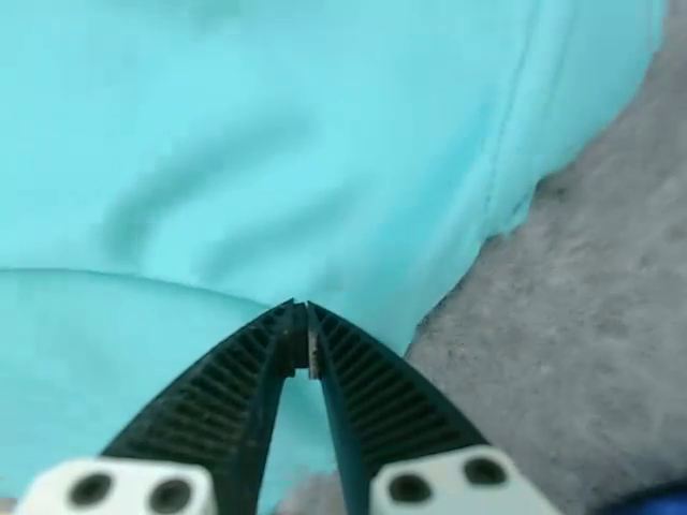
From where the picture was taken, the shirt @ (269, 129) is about 0.132m away.
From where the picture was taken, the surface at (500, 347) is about 0.158m away.
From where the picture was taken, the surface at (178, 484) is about 0.073m away.
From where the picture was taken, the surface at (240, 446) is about 0.084m away.
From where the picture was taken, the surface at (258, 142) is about 0.133m away.
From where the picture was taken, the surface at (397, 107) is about 0.132m away.
